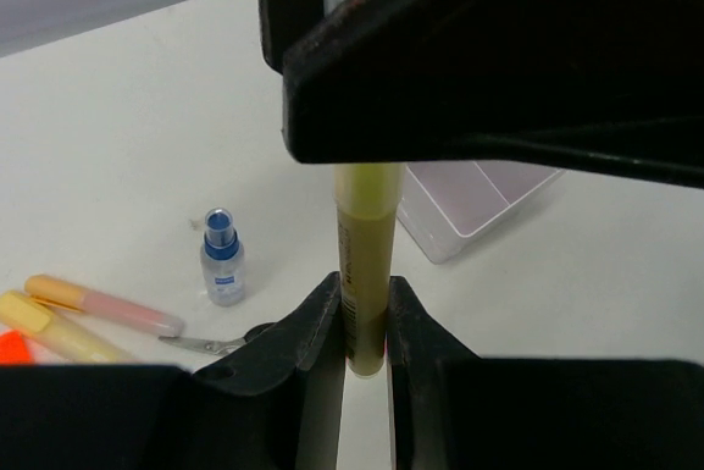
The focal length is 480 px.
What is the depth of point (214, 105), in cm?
49.7
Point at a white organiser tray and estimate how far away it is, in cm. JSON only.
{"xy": [454, 200], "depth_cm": 48.7}
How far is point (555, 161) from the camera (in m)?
0.061
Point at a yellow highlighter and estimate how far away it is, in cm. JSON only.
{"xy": [53, 331], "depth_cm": 35.3}
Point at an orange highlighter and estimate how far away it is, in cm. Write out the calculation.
Pixel: (46, 289)
Edges: (26, 283), (181, 332)
Size in pixels = √((181 - 26)² + (332 - 283)²) = 163 px
Actual size ≈ 11.9 cm
Distance = focal length × actual size / size in pixels = 480 × 11.9 / 163 = 35.0 cm
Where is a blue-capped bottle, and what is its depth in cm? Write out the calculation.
Pixel: (221, 253)
Edges: (201, 257), (243, 256)
Size in pixels = √((243 - 201)² + (257 - 256)²) = 42 px
Actual size ≈ 2.8 cm
Distance = focal length × actual size / size in pixels = 480 × 2.8 / 42 = 32.0 cm
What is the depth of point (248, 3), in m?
0.580
